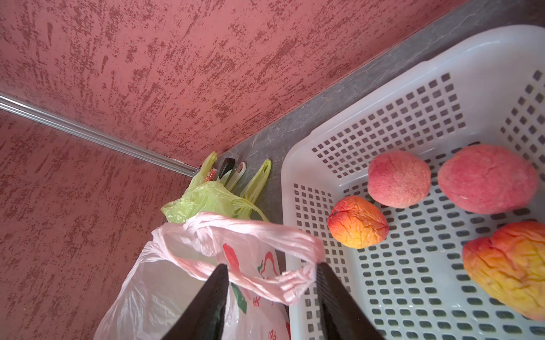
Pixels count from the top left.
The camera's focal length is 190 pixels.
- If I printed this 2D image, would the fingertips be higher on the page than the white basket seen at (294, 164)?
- no
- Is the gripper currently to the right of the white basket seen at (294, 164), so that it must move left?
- no
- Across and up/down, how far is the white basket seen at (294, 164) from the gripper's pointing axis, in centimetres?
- right: 3.7cm, down: 4.0cm
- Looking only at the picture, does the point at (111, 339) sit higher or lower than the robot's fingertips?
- lower
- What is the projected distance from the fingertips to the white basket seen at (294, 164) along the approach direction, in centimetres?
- ~20.0cm
